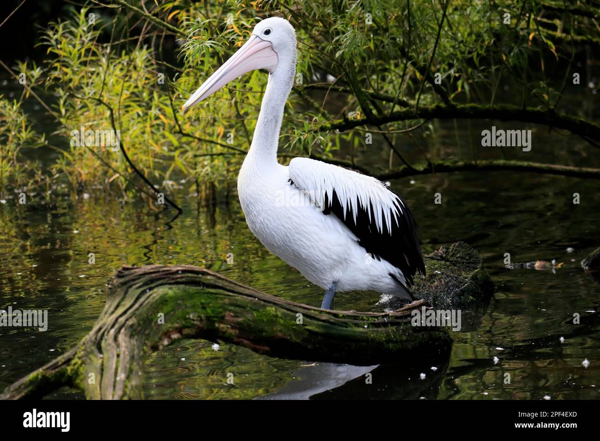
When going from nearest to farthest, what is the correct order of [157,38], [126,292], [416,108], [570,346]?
[126,292] < [570,346] < [416,108] < [157,38]

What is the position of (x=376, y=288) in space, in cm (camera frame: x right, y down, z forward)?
(54, 48, 552)

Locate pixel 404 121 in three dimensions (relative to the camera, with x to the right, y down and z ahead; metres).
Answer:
(1.11, -1.05, 8.30)

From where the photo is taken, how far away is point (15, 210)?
33.3ft

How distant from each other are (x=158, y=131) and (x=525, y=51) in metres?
4.84

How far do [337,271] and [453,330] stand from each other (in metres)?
1.03

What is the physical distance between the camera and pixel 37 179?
1104 centimetres

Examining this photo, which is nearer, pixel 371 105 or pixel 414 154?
pixel 371 105

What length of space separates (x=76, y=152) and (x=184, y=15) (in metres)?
2.82

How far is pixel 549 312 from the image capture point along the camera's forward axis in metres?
5.91

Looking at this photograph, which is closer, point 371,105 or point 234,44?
point 234,44

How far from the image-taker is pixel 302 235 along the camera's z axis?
518 centimetres

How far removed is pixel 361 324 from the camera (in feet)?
15.6

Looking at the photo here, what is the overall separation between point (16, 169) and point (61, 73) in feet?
5.01

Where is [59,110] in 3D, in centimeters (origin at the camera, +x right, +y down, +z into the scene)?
(-496, -227, 1617)

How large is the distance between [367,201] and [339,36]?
1.65 meters

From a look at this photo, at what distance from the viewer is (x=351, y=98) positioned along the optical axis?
29.1 ft

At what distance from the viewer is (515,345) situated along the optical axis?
17.4 ft

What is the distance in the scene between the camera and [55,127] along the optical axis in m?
14.7

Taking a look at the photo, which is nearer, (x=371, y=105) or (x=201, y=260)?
(x=201, y=260)

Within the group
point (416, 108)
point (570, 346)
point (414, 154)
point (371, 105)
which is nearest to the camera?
point (570, 346)

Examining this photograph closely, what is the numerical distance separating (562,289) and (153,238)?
14.3 ft

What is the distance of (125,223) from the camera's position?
9.38 meters
